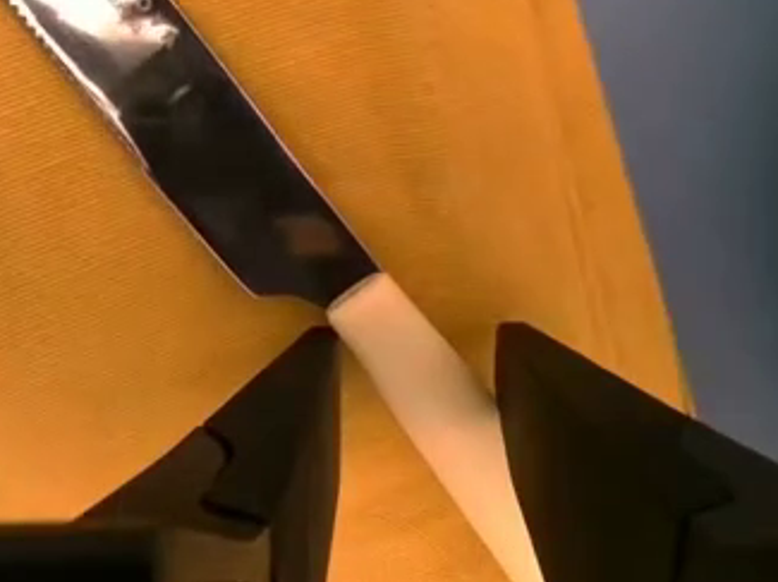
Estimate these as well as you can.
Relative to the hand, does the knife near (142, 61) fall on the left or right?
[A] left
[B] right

A

